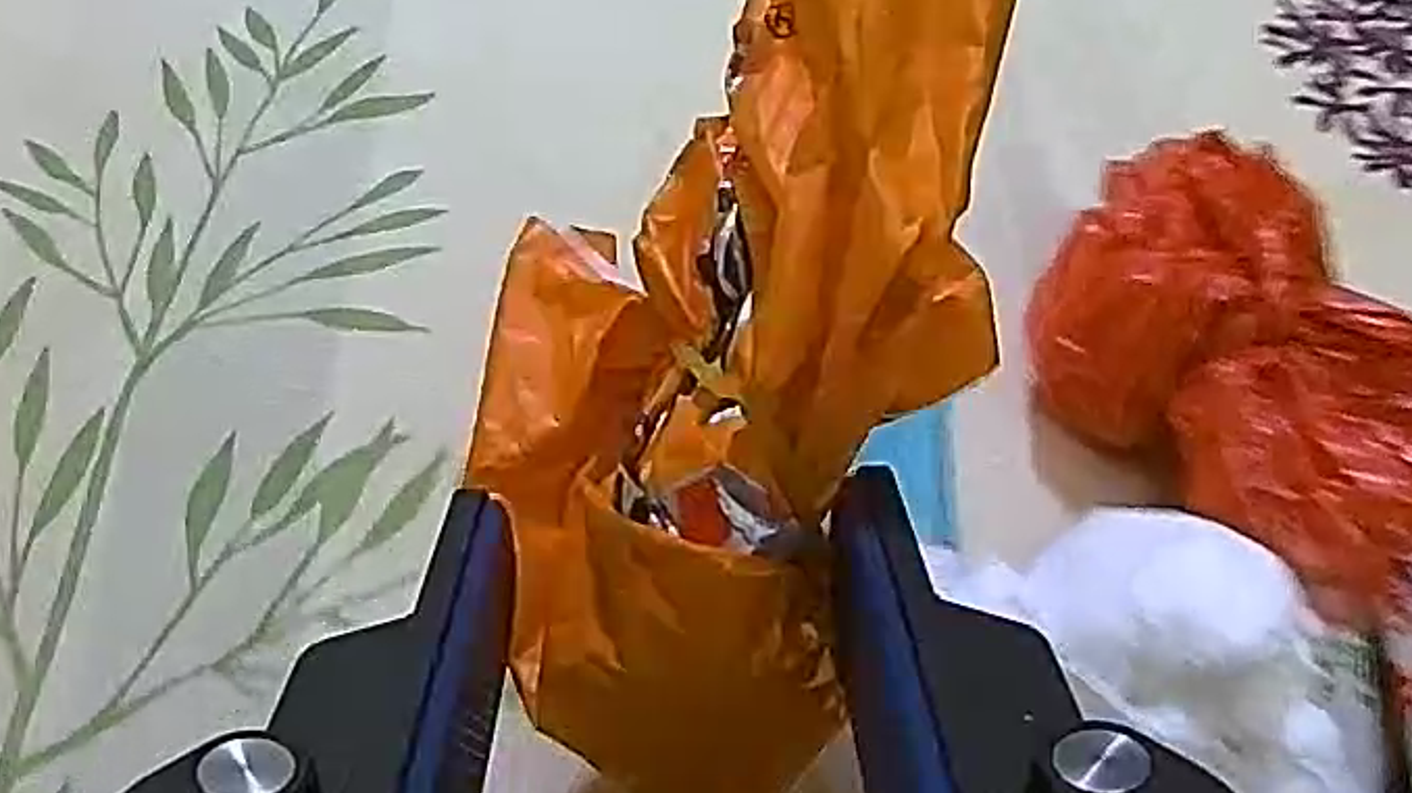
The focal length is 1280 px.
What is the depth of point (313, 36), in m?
0.259
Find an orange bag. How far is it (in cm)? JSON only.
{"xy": [669, 431], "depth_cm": 11.3}
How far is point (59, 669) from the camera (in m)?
0.151
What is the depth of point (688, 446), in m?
0.111
